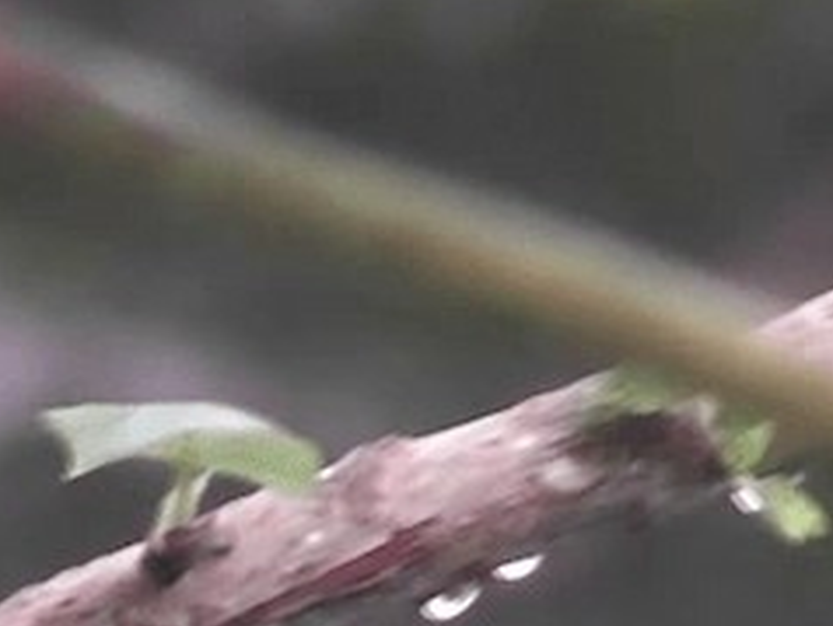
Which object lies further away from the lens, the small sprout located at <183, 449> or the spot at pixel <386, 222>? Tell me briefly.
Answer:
The small sprout located at <183, 449>, by depth.
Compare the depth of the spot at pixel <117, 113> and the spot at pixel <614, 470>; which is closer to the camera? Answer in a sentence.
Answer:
I'd say the spot at pixel <117, 113>.
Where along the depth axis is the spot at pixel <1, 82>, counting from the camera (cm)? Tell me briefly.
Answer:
Close to 29.5 centimeters.
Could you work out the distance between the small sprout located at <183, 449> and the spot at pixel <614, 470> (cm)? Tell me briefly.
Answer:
Around 2.5 centimeters, point to point.
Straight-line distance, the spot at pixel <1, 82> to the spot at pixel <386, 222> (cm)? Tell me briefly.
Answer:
Roughly 1.9 centimeters in a straight line.
